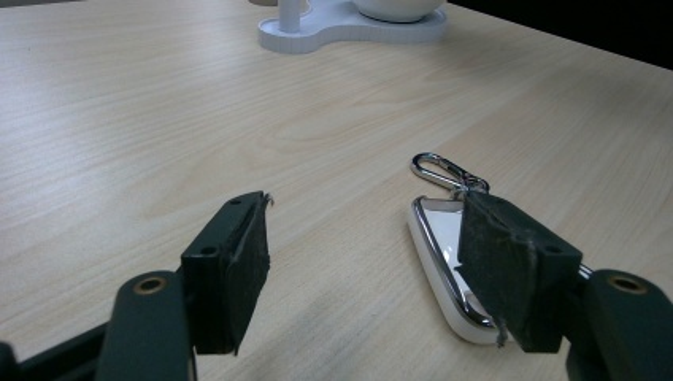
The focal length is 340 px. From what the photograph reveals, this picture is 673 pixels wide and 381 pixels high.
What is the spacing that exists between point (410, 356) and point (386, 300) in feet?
0.07

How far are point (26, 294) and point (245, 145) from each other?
0.388 feet

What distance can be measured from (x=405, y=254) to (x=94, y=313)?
0.402 ft

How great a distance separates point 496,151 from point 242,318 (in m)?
0.20

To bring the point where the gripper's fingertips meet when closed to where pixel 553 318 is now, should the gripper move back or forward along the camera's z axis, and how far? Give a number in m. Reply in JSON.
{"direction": "back", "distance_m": 0.044}

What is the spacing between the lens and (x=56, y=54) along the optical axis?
10.61 inches

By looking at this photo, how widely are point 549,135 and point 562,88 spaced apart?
10.2cm

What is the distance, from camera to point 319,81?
0.913 feet

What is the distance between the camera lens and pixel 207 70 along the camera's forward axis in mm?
274

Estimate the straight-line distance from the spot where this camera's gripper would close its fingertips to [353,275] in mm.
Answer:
42

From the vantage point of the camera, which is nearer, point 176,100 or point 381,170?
point 381,170

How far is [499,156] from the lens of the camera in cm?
22.3

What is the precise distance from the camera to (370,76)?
295 mm

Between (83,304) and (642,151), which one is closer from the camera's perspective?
(83,304)

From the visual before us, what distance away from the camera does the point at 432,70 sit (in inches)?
12.56

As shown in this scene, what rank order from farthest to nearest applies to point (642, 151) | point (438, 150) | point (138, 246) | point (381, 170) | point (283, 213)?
point (642, 151) → point (438, 150) → point (381, 170) → point (283, 213) → point (138, 246)

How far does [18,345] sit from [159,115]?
0.484 ft

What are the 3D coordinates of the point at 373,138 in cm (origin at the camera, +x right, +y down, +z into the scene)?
(2.5, -3.3, 22.2)

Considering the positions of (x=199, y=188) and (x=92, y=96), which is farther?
(x=92, y=96)

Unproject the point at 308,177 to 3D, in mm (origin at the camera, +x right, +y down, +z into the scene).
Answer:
(-14, -7, 187)

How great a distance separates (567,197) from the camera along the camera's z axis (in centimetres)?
19.9

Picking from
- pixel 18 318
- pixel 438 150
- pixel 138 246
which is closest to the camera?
pixel 18 318

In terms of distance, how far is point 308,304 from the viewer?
13.1cm

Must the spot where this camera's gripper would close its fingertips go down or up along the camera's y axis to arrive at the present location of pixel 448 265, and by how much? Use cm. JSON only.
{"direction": "down", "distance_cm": 2.3}

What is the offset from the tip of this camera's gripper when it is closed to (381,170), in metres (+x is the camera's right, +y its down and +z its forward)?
(0.016, -0.018, 0.085)

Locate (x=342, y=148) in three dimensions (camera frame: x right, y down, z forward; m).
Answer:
(0.004, -0.025, 0.211)

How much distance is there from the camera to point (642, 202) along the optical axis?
0.668 feet
